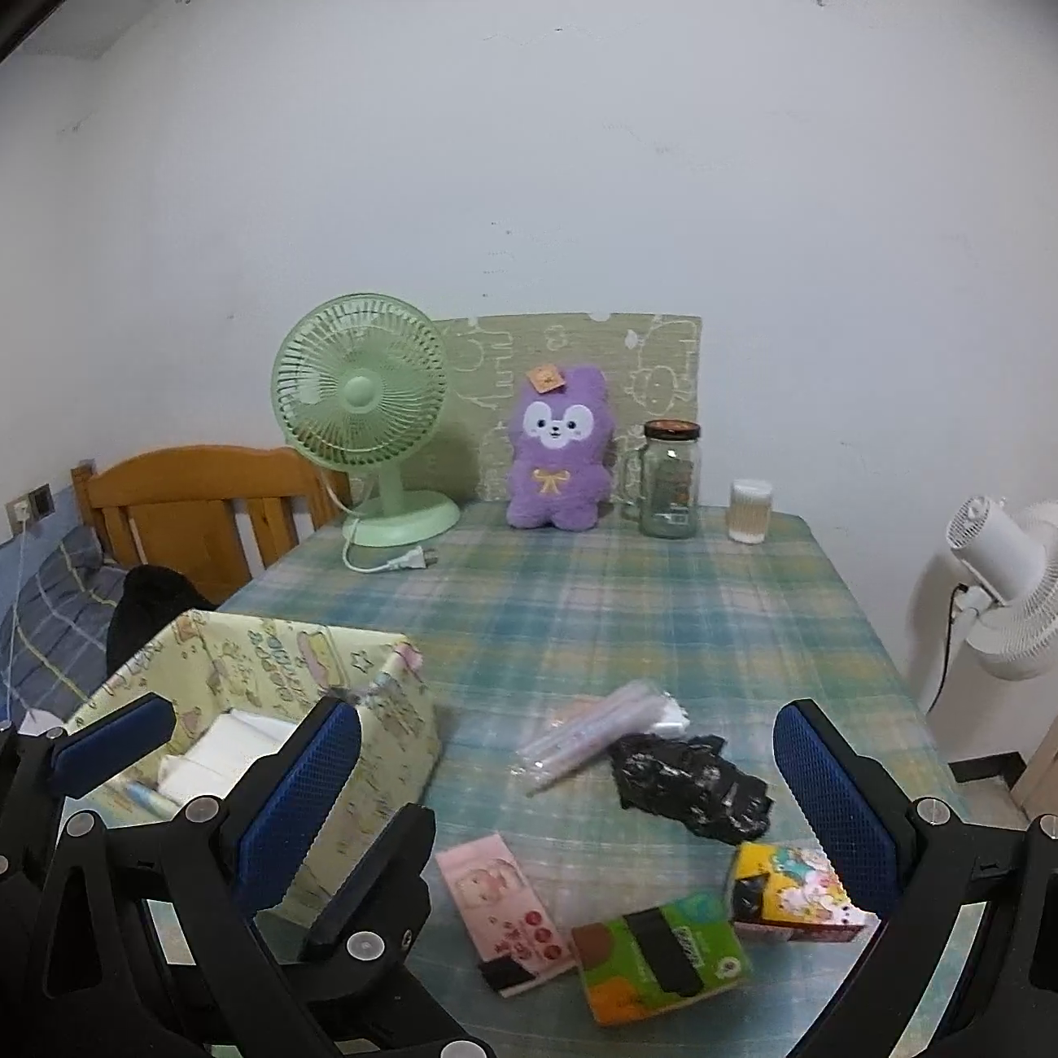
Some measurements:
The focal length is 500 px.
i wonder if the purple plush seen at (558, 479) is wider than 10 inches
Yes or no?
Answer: no
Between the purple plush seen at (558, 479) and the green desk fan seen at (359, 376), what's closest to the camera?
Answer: the green desk fan
